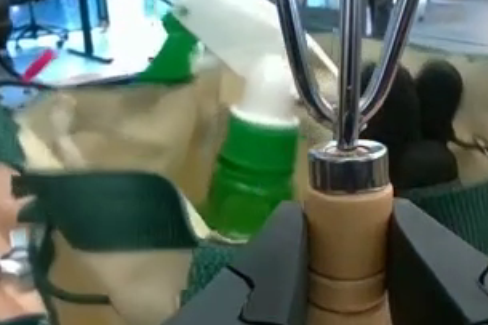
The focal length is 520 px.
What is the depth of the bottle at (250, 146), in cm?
19.2
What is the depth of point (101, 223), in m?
0.116
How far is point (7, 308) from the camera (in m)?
0.282
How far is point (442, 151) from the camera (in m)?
0.189
